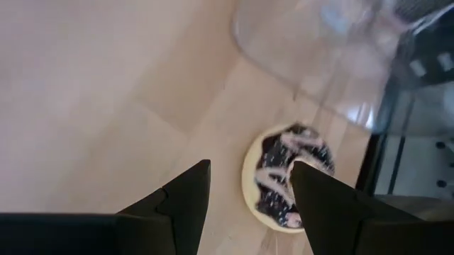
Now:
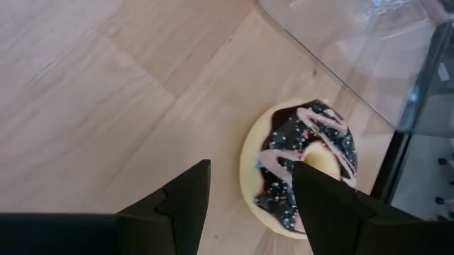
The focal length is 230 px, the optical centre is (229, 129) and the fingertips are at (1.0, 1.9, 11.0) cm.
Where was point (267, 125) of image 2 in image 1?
[259, 149]
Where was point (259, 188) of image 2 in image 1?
[258, 198]
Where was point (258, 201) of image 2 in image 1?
[258, 207]
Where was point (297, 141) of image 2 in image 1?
[283, 159]
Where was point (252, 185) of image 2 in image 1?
[253, 196]
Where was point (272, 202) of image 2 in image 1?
[268, 207]
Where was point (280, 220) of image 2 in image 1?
[276, 220]
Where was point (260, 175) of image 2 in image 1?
[257, 188]
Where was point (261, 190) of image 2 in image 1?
[259, 199]
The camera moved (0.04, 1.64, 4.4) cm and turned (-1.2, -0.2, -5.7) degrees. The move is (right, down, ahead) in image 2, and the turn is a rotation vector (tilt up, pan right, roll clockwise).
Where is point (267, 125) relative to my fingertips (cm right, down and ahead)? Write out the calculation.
Match in image 1: (259, 149)
Lens distortion: small
Without the rotation = (259, 149) rotated by (1.2, 0.2, 5.7) degrees = (258, 147)
Shift in y = 147 - 125 = 22 px
Pixels from centre = 147 - 129 = 18 px
Depth = (focal length · move down - pixels from centre · move ahead) / shift = (230 · 1.64 - 18 · 4.4) / 22 = (377.2 - 79.2) / 22 = 298 / 22 = 13.5 cm
Right of the camera = (x - centre x) · depth / focal length = (267 - 229) · 13.5 / 230 = 2.2 cm
Down from the camera = (y - centre y) · depth / focal length = (125 - 129) · 13.5 / 230 = -0.2 cm
Offset = (right, down, depth) - fingertips = (2.2, -0.2, 13.5) - (1.0, 1.9, 11.0) = (1.2, -2.1, 2.5) cm
Between the fingers? no
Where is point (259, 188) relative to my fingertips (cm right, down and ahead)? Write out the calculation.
Match in image 1: (258, 198)
Lens distortion: small
Without the rotation = (258, 198) rotated by (1.2, 0.2, 5.7) degrees = (252, 195)
Shift in x = 252 - 259 = -7 px, too small to triangulate
Depth by eye ≈ 13.1 cm
Right of the camera = (x - centre x) · depth / focal length = (259 - 229) · 13.1 / 230 = 1.7 cm
Down from the camera = (y - centre y) · depth / focal length = (188 - 129) · 13.1 / 230 = 3.4 cm
Offset = (right, down, depth) - fingertips = (1.7, 3.4, 13.1) - (1.0, 1.9, 11.0) = (0.7, 1.5, 2.1) cm
Between the fingers? no
